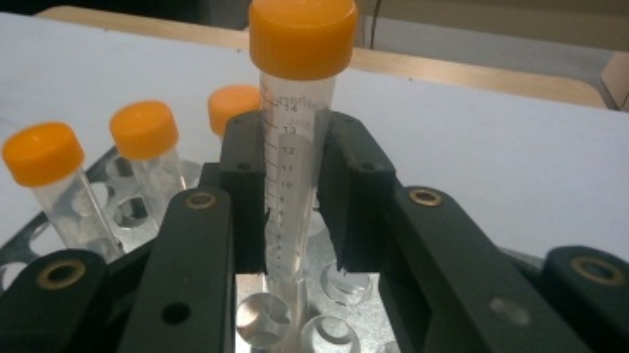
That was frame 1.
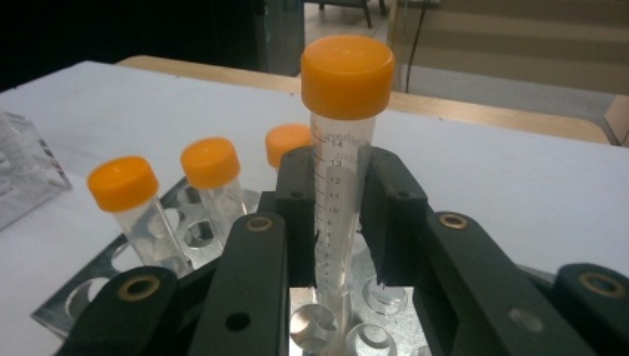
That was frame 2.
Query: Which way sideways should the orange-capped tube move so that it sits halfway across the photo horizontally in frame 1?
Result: right
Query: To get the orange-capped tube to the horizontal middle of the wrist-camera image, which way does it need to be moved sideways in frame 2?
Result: right
